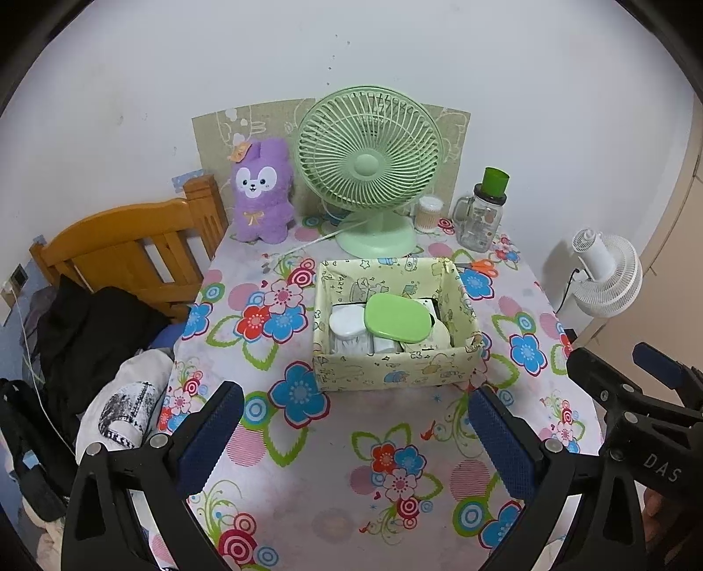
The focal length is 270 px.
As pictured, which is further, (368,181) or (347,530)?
(368,181)

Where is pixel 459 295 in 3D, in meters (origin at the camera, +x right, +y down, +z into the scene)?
(0.141, -0.015, 0.341)

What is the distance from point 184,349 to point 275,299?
0.179 meters

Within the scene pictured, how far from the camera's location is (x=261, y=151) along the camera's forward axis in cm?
45.4

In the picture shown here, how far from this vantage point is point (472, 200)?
486 mm

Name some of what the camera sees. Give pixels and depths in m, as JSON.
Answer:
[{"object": "green oval lid", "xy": [398, 316], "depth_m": 0.350}, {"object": "counter", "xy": [396, 439], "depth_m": 0.304}, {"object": "yellow fabric box", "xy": [396, 369], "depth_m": 0.292}]

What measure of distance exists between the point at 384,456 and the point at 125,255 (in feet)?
2.812

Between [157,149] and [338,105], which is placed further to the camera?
[157,149]

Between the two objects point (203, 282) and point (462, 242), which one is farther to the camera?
point (462, 242)

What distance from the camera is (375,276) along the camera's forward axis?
0.383 m

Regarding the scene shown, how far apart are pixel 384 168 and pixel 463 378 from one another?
11.94 inches

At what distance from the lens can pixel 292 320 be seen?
41.9 centimetres

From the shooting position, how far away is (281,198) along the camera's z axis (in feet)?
1.623

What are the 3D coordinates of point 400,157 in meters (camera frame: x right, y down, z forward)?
(0.062, -0.199, 0.317)

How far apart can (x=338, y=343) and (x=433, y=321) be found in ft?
0.448

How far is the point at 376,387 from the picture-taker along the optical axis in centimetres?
33.2

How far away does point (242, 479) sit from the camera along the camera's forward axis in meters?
0.261

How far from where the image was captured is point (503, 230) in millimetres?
615
